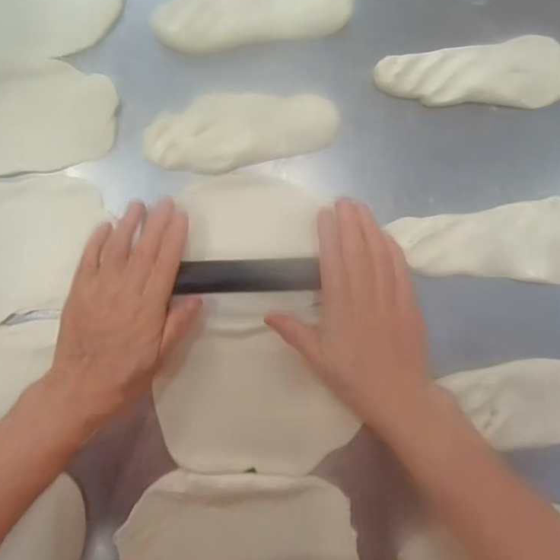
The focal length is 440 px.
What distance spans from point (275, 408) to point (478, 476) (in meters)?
0.146

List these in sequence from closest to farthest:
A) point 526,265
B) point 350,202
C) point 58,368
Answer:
point 58,368 → point 350,202 → point 526,265

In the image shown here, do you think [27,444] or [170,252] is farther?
[170,252]

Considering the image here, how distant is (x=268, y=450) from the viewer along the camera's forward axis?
0.377m

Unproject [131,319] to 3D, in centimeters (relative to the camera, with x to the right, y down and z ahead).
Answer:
(-10.9, 2.6, 32.4)

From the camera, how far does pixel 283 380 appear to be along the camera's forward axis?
38.3 centimetres

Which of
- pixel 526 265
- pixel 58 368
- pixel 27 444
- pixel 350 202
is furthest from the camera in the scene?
pixel 526 265

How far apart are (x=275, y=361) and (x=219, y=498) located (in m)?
0.107

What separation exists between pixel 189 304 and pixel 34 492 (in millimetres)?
145

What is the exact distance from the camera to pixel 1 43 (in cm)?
35.7

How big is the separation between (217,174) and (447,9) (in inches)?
11.27

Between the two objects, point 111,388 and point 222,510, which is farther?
point 222,510

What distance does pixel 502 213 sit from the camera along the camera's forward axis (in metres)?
0.394

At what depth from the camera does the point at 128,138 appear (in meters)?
0.371

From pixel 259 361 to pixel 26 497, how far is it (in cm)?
18.0

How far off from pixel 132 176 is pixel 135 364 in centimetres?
16.3

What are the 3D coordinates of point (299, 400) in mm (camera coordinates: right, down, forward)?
(14, 93, 382)

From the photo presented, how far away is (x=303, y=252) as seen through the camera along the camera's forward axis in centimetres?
38.2

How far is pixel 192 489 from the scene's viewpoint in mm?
363

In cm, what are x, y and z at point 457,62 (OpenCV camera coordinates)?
(15.9, -19.6, 37.7)

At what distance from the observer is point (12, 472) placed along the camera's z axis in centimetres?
26.8

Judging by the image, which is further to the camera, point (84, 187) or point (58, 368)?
point (84, 187)

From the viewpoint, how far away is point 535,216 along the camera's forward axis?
1.304ft
